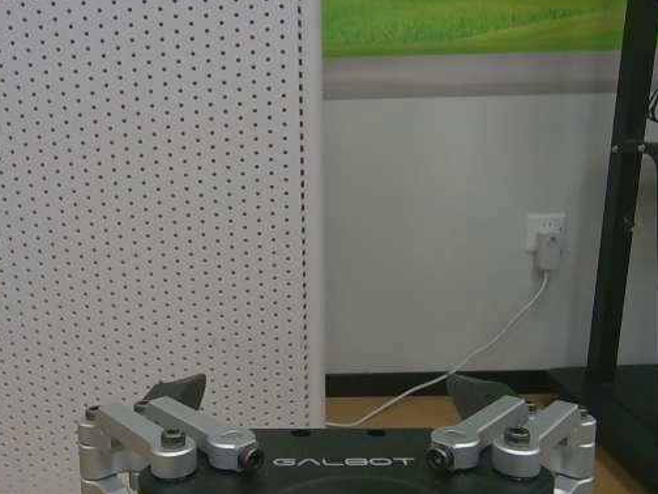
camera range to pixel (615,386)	1103 millimeters
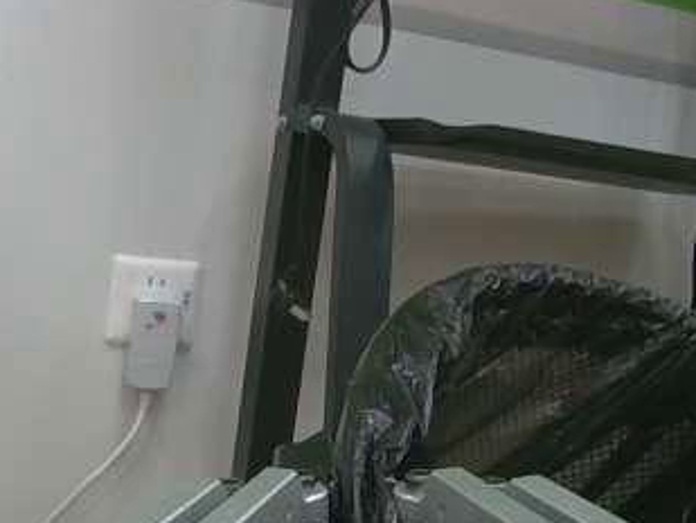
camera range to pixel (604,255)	1064 millimeters
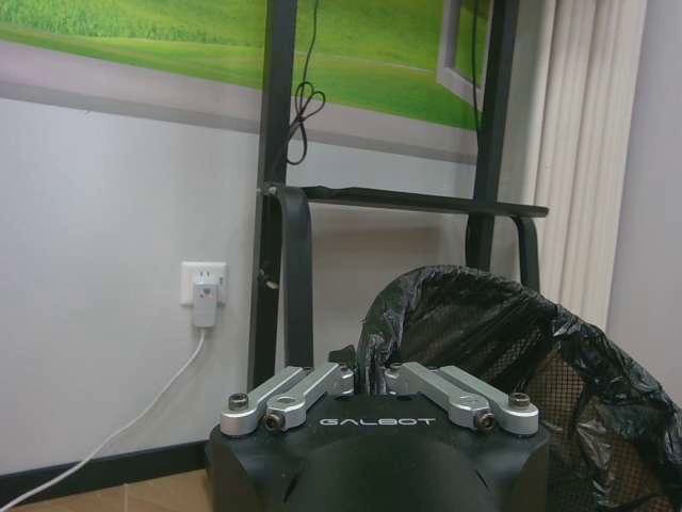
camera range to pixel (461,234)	1101 millimeters
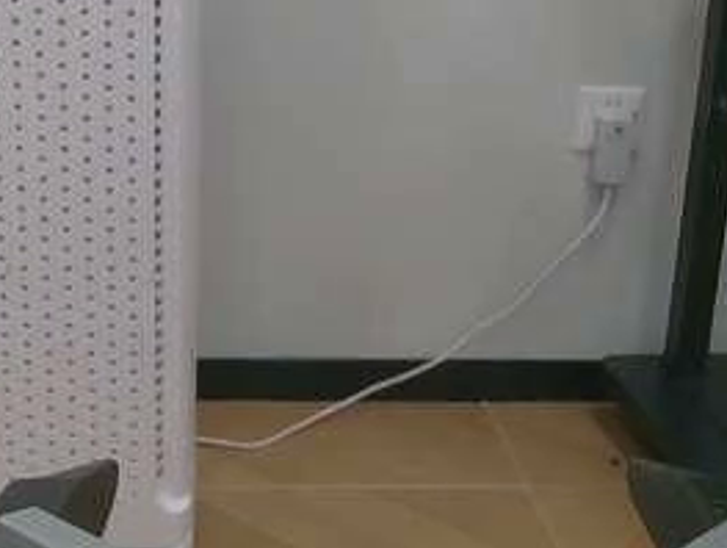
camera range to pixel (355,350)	1477 millimeters
